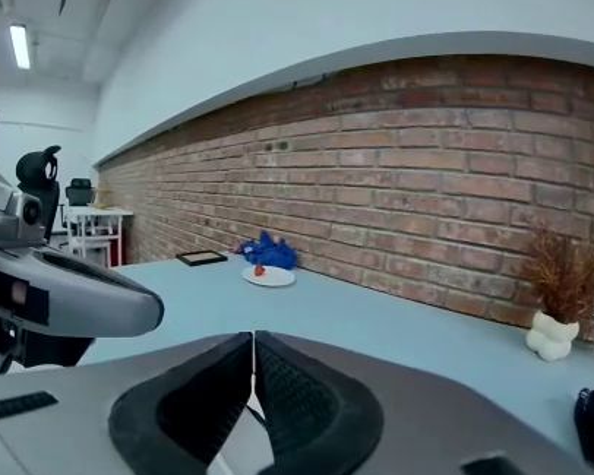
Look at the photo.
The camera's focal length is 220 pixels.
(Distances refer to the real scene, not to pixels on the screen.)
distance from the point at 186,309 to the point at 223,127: 91 cm.
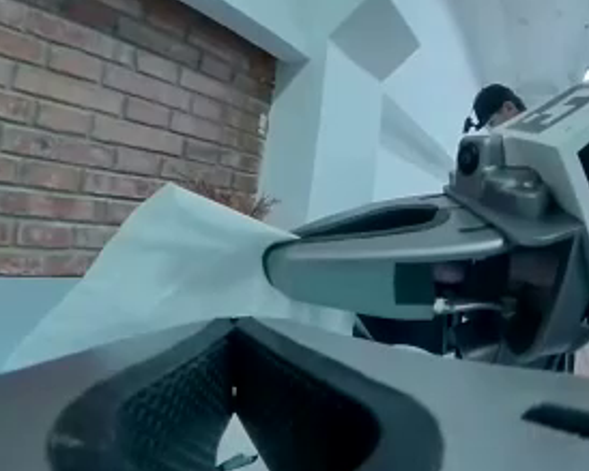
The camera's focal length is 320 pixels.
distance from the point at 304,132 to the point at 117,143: 52 cm.
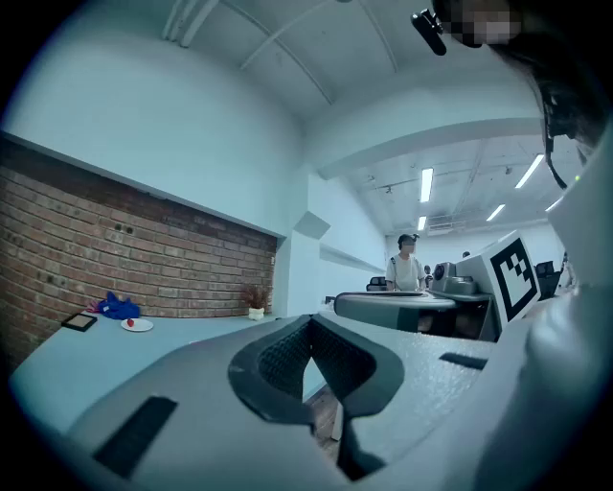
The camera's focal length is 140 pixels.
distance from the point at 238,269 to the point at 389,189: 341 cm.
